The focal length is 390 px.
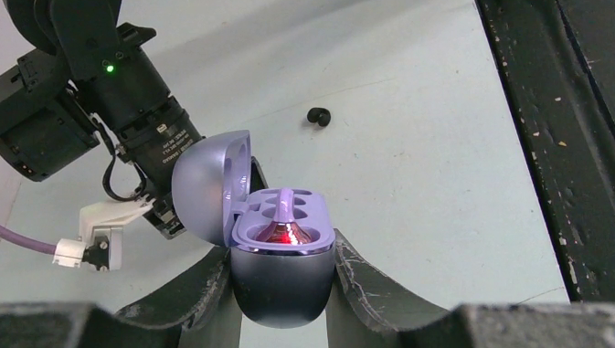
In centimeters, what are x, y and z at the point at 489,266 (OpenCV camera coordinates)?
(14.3, 7.3, 31.1)

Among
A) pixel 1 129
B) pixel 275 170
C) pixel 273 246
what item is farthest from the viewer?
pixel 275 170

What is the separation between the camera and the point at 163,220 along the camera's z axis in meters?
0.30

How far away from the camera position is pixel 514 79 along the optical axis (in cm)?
37.7

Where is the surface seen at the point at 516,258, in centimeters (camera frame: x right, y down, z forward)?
(16.1, 6.5, 30.7)

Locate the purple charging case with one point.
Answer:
[280,285]

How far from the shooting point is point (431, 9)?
0.46 meters

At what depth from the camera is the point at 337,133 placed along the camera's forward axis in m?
0.43

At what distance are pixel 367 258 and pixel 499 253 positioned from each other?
0.346 ft

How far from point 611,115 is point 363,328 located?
38.4cm

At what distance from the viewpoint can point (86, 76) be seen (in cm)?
24.9

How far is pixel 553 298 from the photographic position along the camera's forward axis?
285 mm

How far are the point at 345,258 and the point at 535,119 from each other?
1.038 ft

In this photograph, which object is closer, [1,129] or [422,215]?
[1,129]

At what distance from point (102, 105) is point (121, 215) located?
0.08 m

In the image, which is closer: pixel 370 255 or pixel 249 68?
pixel 370 255

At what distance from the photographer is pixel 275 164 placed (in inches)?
17.25

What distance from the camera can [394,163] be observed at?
1.260 feet
